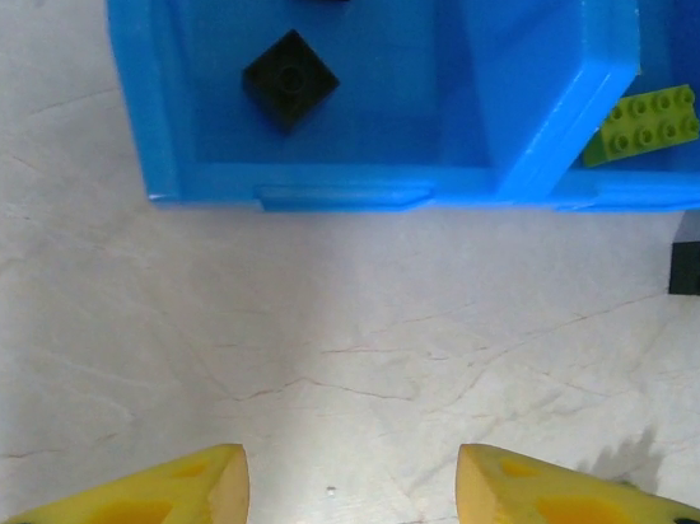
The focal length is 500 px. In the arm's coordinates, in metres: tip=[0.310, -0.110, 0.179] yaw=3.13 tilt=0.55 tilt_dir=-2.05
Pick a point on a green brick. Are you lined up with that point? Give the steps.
Green brick: pixel (651, 121)
Spot straight below the gripper: (264, 363)
Offset right in the image ≈ 0.208 m
Offset up in the image ≈ 0.128 m
Image right, in the arm's axes = (cos(yaw), sin(yaw)) = (cos(3.13), sin(3.13)) = (-1.000, 0.012)
Image up, in the arm's axes = (-sin(yaw), cos(yaw)) = (-0.012, -1.000)
Move = offset right * image right + offset up * image up = 0.208 * (-1.000, 0.012) + 0.128 * (-0.012, -1.000) = (-0.210, -0.126) m
Goal = tip + move = (0.310, -0.110) + (-0.210, -0.126) = (0.100, -0.236) m
Distance to move = sqrt((-0.210)^2 + (-0.126)^2) = 0.245 m
Lined up (within 0.02 m)? 0.245 >= 0.02, so no
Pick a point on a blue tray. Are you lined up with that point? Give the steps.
Blue tray: pixel (480, 80)
Spot straight below the gripper: (264, 363)
Offset right in the image ≈ 0.092 m
Offset up in the image ≈ 0.131 m
Image right, in the arm's axes = (cos(yaw), sin(yaw)) = (cos(3.13), sin(3.13)) = (-1.000, 0.012)
Image up, in the arm's axes = (-sin(yaw), cos(yaw)) = (-0.012, -1.000)
Move = offset right * image right + offset up * image up = 0.092 * (-1.000, 0.012) + 0.131 * (-0.012, -1.000) = (-0.094, -0.130) m
Goal = tip + move = (0.310, -0.110) + (-0.094, -0.130) = (0.216, -0.240) m
Distance to move = sqrt((-0.094)^2 + (-0.130)^2) = 0.160 m
Lined up (within 0.02 m)? 0.160 >= 0.02, so no
